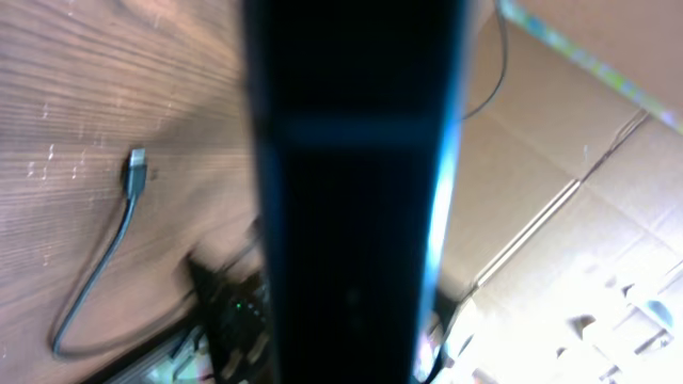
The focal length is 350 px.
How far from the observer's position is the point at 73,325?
0.261 m

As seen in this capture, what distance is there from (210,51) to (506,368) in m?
1.127

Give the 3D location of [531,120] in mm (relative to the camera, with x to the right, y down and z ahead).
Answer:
(489, -188, 890)

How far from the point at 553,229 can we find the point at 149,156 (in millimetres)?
977

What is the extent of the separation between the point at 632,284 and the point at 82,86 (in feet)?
3.773

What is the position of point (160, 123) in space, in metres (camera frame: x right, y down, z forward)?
(-0.102, -0.039, 0.194)

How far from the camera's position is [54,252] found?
195 millimetres

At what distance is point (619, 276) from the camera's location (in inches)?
34.55

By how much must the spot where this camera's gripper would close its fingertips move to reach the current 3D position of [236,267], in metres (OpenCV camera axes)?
(-0.158, 0.078, 0.425)

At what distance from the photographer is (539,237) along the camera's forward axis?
0.917m

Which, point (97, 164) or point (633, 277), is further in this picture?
point (633, 277)

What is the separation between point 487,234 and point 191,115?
903mm

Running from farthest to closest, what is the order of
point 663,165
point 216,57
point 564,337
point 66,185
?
1. point 564,337
2. point 663,165
3. point 216,57
4. point 66,185

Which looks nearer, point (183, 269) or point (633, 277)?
point (183, 269)

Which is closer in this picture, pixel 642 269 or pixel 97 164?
pixel 97 164

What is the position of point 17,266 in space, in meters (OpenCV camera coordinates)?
(-0.170, 0.038, 0.180)

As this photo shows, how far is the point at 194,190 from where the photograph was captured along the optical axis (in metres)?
0.274

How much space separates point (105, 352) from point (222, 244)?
151mm

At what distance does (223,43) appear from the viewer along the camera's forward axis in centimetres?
19.3

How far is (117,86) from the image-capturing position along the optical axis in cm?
15.8

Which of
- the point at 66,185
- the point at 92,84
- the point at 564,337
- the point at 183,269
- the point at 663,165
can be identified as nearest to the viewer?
the point at 92,84

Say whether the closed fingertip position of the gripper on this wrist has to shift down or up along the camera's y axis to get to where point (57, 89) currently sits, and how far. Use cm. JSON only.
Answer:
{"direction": "up", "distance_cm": 7.5}

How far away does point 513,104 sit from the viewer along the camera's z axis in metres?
0.898

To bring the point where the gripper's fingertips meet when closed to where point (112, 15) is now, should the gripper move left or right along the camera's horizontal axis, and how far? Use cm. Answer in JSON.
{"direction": "left", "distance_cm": 8.9}

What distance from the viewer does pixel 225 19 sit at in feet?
0.601

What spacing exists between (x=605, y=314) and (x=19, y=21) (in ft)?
3.864

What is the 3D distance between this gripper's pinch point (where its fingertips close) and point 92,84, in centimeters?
14.2
